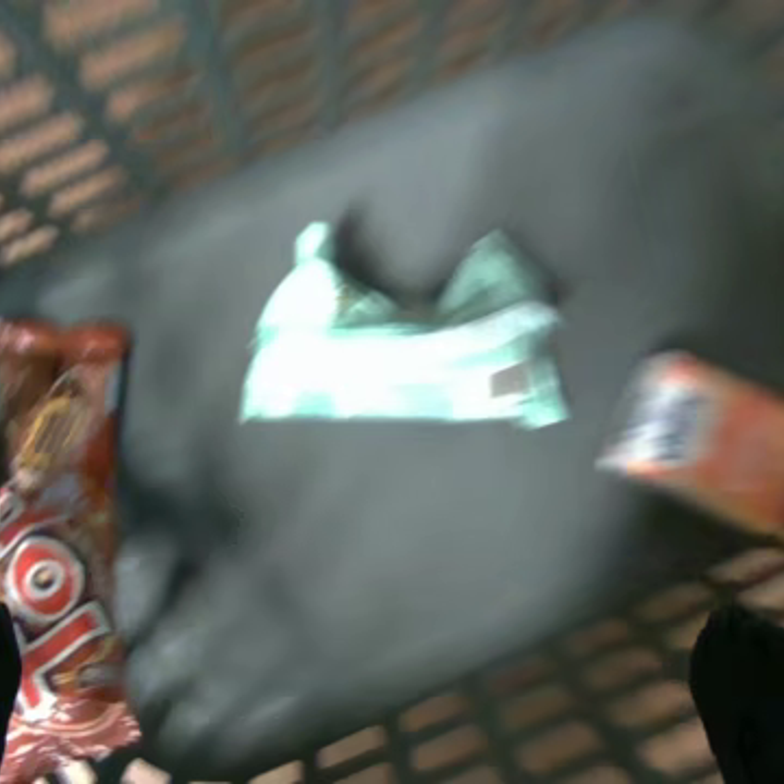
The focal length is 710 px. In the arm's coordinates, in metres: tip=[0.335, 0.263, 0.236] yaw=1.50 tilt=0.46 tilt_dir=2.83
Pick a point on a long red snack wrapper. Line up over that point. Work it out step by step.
Long red snack wrapper: at (55, 534)
Going straight down, the gripper lands at: (292, 465)
Offset right in the image: about -0.084 m
Offset up in the image: about -0.019 m
Image right, in the arm's axes = (cos(yaw), sin(yaw)) = (cos(1.50), sin(1.50)) = (0.071, 0.997)
Image up, in the arm's axes = (-sin(yaw), cos(yaw)) = (-0.997, 0.071)
Move = offset right * image right + offset up * image up = -0.084 * (0.071, 0.997) + (-0.019) * (-0.997, 0.071) = (0.013, -0.085) m
Target = tip + move = (0.335, 0.263) + (0.013, -0.085) = (0.348, 0.178) m
Length of the move = sqrt(0.013^2 + (-0.085)^2) = 0.086 m
Lined up already (within 0.02 m)? 0.086 >= 0.02, so no
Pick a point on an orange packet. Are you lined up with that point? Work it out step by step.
Orange packet: at (719, 443)
Going straight down, the gripper lands at: (292, 465)
Offset right in the image: about 0.169 m
Offset up in the image: about 0.013 m
Image right, in the arm's axes = (cos(yaw), sin(yaw)) = (cos(1.50), sin(1.50)) = (0.071, 0.997)
Image up, in the arm's axes = (-sin(yaw), cos(yaw)) = (-0.997, 0.071)
Move = offset right * image right + offset up * image up = 0.169 * (0.071, 0.997) + 0.013 * (-0.997, 0.071) = (-0.001, 0.169) m
Target = tip + move = (0.335, 0.263) + (-0.001, 0.169) = (0.334, 0.432) m
Length of the move = sqrt((-0.001)^2 + 0.169^2) = 0.169 m
Lined up (within 0.02 m)? 0.169 >= 0.02, so no
